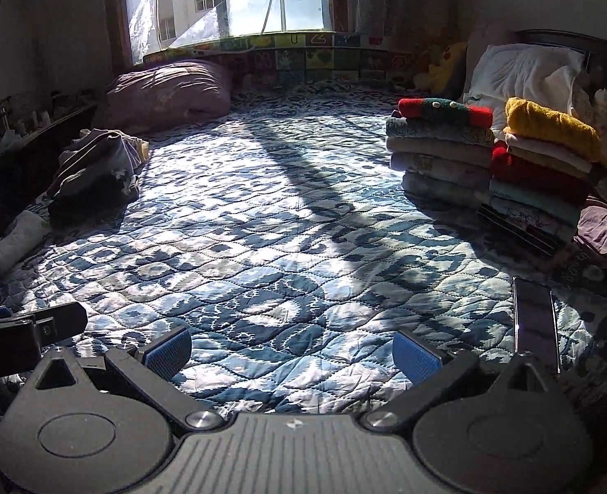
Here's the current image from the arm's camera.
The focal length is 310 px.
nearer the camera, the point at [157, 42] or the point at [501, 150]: The point at [501, 150].
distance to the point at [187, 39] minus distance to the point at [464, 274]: 105.7 cm.
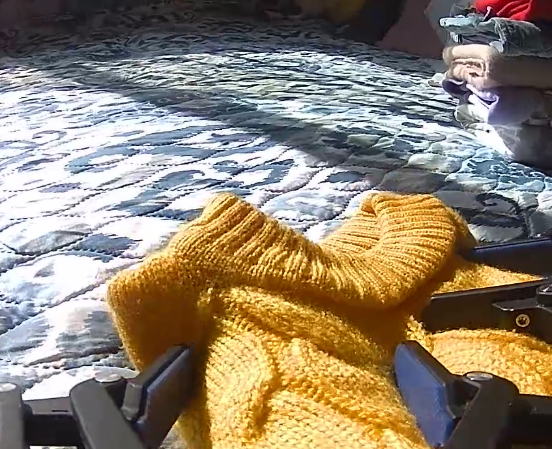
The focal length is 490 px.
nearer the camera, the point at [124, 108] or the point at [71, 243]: The point at [71, 243].
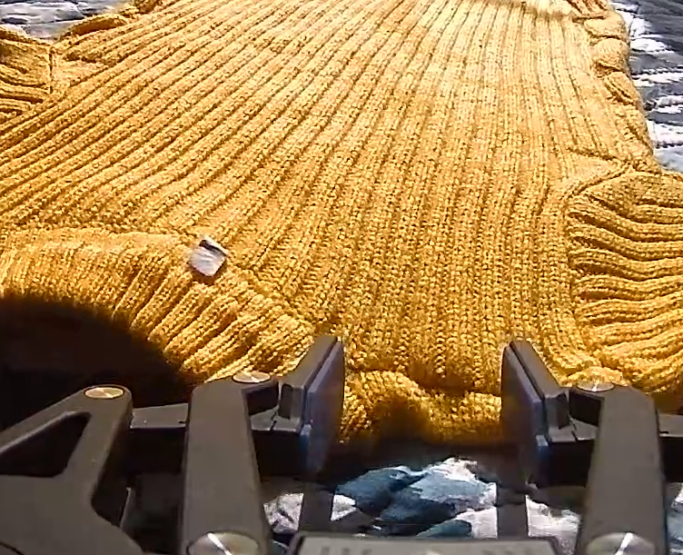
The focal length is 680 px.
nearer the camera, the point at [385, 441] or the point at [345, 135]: The point at [385, 441].
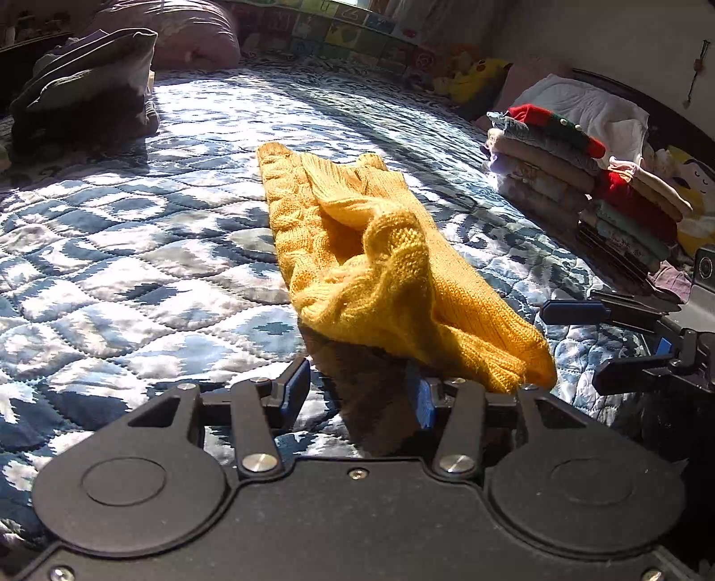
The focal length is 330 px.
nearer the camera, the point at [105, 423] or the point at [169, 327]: The point at [105, 423].
